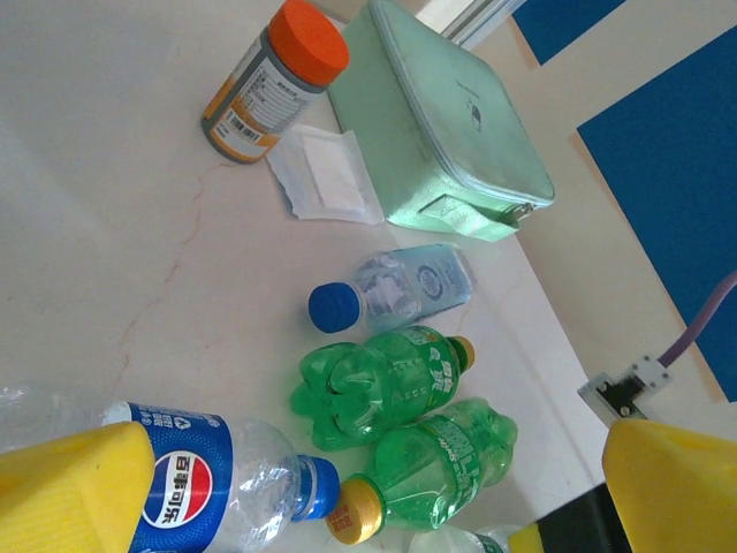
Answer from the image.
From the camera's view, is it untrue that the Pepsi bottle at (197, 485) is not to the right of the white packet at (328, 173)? no
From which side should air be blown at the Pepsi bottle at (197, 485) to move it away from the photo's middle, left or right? right
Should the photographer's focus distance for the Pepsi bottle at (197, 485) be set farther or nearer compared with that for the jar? nearer
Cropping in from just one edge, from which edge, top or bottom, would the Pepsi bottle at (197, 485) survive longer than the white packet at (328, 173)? top
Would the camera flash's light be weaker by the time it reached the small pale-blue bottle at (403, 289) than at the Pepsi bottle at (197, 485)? yes
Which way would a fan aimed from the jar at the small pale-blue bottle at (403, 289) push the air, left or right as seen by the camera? right
